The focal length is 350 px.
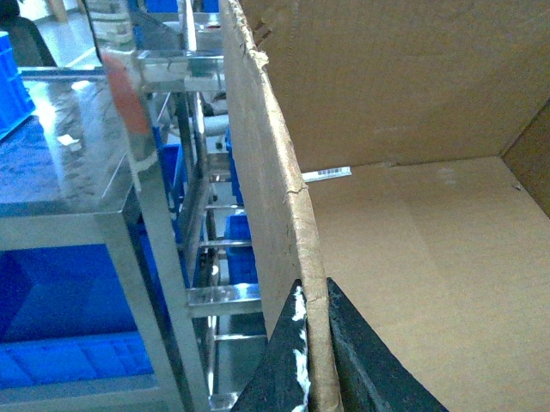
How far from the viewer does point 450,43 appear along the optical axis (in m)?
0.261

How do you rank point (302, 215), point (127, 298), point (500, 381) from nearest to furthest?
point (302, 215)
point (500, 381)
point (127, 298)

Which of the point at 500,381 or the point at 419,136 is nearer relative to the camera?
the point at 500,381

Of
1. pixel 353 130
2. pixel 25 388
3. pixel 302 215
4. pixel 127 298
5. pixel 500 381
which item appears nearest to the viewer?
pixel 302 215

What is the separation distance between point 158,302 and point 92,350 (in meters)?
0.228

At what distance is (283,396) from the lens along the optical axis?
61 mm

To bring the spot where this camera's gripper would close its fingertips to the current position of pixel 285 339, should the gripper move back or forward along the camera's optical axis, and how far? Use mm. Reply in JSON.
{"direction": "back", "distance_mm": 28}

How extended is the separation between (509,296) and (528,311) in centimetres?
1.8

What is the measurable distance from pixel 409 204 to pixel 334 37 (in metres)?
0.179

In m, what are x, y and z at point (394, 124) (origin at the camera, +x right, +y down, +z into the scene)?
(0.104, -0.082, 0.323)

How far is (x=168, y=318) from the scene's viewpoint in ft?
2.015

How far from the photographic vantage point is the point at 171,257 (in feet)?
1.641

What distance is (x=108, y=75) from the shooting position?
35.4 cm

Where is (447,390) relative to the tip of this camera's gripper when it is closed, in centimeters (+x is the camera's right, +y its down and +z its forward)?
(10.8, 10.4, 14.5)

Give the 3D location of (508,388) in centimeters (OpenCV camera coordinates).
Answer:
(16.2, 12.7, 24.9)

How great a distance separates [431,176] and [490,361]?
18.7 cm

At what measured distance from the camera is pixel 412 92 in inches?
11.60

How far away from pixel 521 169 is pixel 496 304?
165 mm

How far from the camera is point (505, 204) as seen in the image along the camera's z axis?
35.1 centimetres

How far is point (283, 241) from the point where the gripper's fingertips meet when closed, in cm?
1.8

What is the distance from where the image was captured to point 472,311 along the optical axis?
0.282 m

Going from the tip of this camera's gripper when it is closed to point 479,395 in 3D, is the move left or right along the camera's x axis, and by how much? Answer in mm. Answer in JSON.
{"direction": "right", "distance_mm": 130}

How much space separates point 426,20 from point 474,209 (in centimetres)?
19.1

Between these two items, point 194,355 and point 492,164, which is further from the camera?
point 194,355

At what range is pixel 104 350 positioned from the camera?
0.679 metres

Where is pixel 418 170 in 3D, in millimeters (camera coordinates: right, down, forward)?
(144, -46, 372)

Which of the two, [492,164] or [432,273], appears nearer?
[432,273]
